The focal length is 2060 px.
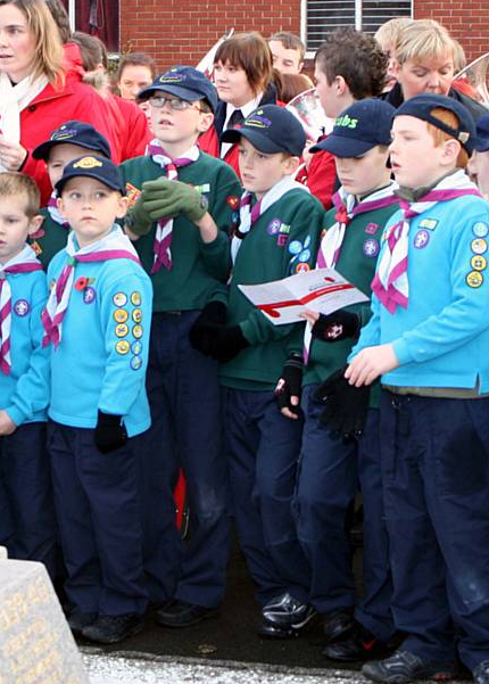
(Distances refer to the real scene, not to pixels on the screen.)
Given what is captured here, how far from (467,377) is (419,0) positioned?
17.7 m

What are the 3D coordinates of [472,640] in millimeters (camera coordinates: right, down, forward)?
(779, 1018, 7048)

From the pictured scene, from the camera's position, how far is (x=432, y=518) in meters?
7.04

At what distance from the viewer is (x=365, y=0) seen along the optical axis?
24870 millimetres

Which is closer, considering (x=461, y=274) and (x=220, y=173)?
(x=461, y=274)

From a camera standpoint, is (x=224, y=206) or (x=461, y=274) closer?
(x=461, y=274)

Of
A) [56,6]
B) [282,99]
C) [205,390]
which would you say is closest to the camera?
[205,390]

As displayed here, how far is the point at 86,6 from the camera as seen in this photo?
82.4ft

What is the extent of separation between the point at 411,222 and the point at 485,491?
948 millimetres

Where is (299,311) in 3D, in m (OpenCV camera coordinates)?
(0.20, -0.11, 7.58)

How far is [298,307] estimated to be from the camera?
24.7ft

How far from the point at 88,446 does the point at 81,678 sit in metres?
2.28

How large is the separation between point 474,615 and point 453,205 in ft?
4.54

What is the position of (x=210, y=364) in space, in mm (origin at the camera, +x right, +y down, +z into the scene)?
(-136, 92, 8346)

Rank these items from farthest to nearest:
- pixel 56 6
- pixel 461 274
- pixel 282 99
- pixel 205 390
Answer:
pixel 282 99, pixel 56 6, pixel 205 390, pixel 461 274

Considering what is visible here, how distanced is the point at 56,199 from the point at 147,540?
1.47m

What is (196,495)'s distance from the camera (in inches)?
335

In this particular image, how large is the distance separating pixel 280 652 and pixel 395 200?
1.76 metres

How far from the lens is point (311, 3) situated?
24732 millimetres

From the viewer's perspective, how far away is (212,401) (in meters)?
8.39

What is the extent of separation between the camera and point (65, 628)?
18.8ft

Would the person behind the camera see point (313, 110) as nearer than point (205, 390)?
No

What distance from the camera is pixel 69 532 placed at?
8246 mm
